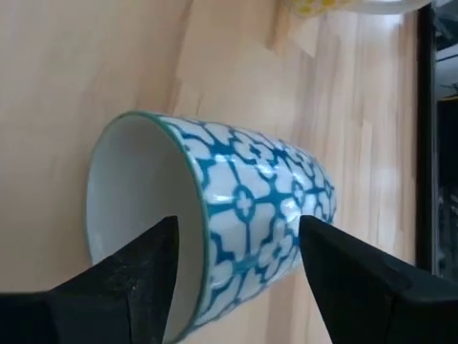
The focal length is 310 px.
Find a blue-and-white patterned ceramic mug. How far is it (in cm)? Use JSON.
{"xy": [206, 172], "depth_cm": 8.9}
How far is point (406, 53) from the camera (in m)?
0.46
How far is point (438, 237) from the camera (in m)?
0.40
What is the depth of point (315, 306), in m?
0.26
